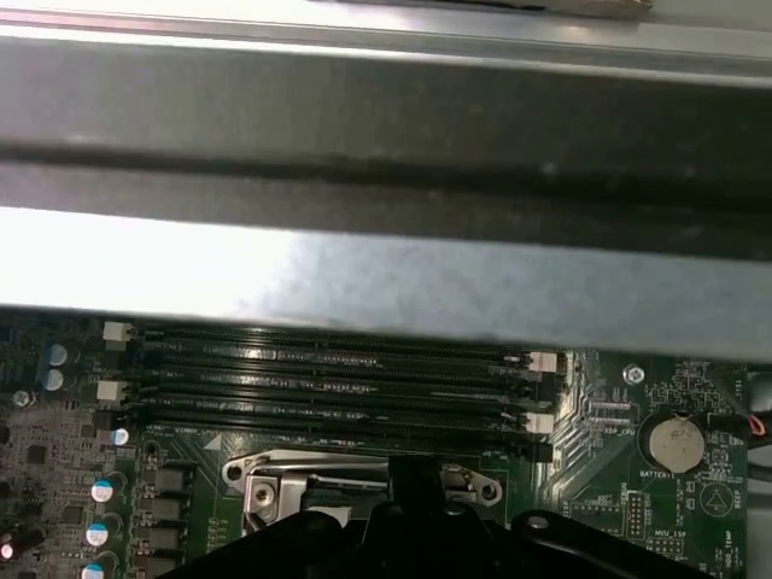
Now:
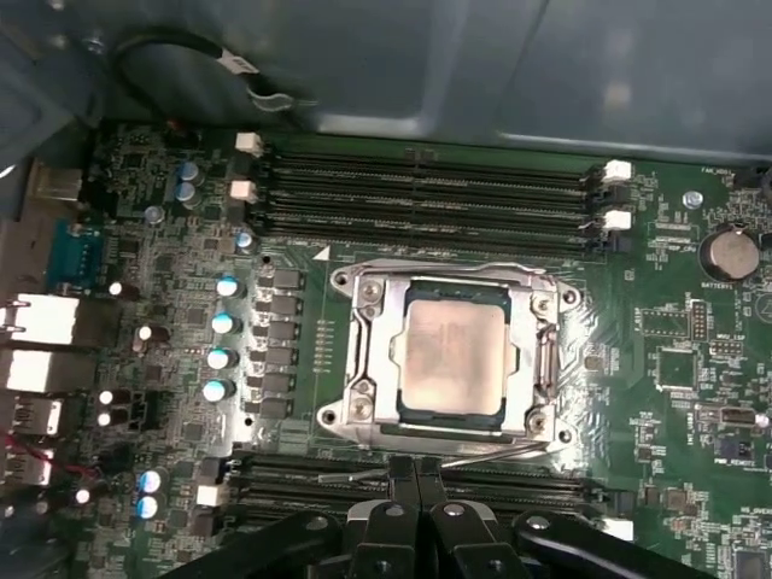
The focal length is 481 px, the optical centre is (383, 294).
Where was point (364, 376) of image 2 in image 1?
out of view
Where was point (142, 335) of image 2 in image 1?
[5, 553]
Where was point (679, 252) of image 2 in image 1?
[616, 436]
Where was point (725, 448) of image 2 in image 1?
out of view
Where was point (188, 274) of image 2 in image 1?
[64, 466]
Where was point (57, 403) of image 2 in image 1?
out of view
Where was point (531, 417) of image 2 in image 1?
out of view
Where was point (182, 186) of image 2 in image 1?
[50, 373]
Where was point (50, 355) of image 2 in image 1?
out of view
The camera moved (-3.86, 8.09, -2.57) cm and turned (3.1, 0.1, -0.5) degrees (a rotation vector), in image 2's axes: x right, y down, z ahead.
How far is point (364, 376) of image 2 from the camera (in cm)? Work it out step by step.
Match in image 1: out of view, so can't triangulate
Depth ≈ 18.9 cm
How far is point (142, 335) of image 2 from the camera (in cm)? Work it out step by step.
Match in image 1: (5, 553)
Lens distortion: small
Corrected for the turn = (5, 553) rotated by (-3.1, -0.1, 0.5) degrees = (-11, 585)
Shift in y = 585 − 335 = 250 px
Pixels from centre = 585 − 294 = 291 px
Depth = (focal length × move down − pixels from centre × move ahead) ÷ shift = (481 × 8.09 − 291 × (-2.57)) ÷ 250 = (3891.29 − (-747.87)) ÷ 250 = 4639.16 ÷ 250 = 18.6 cm
